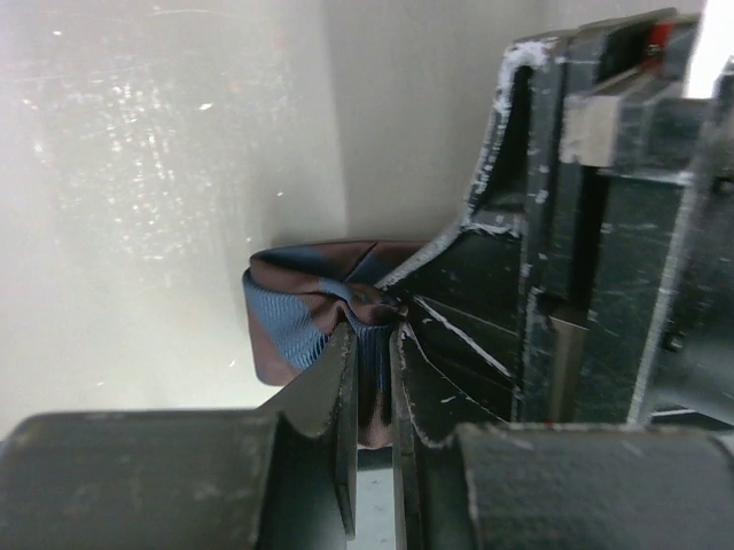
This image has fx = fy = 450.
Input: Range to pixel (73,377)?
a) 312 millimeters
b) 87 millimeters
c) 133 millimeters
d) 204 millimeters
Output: d)
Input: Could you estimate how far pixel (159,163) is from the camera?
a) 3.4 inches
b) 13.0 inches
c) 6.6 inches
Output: c)
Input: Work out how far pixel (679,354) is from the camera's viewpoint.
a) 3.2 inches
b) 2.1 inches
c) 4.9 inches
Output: a)
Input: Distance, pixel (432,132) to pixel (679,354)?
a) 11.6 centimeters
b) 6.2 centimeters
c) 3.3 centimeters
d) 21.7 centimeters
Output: a)
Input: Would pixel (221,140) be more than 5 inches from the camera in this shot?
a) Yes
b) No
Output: a)
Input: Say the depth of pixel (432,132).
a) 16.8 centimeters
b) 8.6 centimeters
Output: a)
